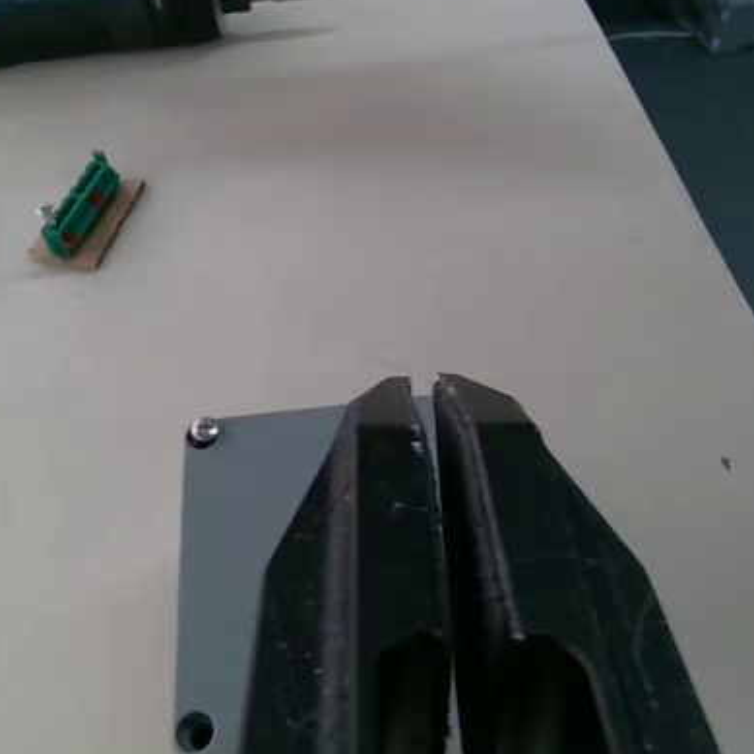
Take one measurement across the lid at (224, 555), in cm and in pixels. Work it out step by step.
Physical size ≈ 6.8 cm
Opposite edges: (174, 721), (268, 413)
Size in the image = √((268 − 174)² + (721 − 413)²) = 322 px
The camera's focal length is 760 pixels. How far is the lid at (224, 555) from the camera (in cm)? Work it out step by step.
Depth = focal length × physical size ÷ size in the image = 760 × 6.8 ÷ 322 = 16.0 cm
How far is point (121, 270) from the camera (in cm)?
29.6
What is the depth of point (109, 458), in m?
0.246
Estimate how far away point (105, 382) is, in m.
0.265
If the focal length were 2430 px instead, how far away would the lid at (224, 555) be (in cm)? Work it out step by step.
Depth = focal length × physical size ÷ size in the image = 2430 × 6.8 ÷ 322 = 51.3 cm
